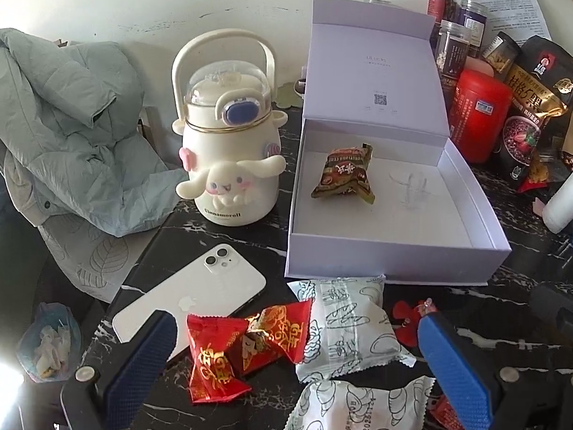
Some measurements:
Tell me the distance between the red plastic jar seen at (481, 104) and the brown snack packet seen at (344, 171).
Around 28.4 centimetres.
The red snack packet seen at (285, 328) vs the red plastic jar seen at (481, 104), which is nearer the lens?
The red snack packet.
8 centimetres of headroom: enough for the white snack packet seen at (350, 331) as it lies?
Yes.
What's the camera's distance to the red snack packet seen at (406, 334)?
Around 22.7 centimetres.
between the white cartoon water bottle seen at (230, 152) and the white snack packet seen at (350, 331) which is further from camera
The white cartoon water bottle.
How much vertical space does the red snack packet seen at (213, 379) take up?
Around 3.5 centimetres.
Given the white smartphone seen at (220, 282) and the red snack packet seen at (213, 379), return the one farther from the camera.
The white smartphone.
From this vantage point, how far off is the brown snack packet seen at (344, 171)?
Around 31.6 centimetres.
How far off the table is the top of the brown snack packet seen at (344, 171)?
Around 5.8 centimetres.
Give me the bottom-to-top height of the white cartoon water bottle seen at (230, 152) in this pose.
Around 16.6 centimetres.
